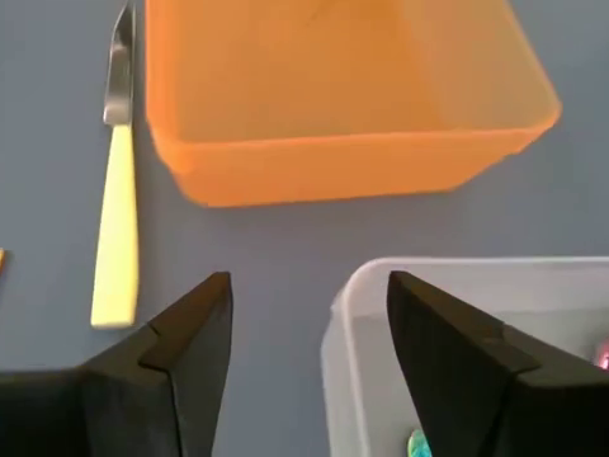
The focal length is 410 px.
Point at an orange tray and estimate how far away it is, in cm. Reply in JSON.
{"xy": [326, 99], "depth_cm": 26.6}
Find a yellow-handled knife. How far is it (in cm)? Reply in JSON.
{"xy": [114, 268], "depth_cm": 19.9}
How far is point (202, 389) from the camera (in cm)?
7.6
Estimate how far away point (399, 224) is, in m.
0.234
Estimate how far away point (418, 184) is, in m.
0.217
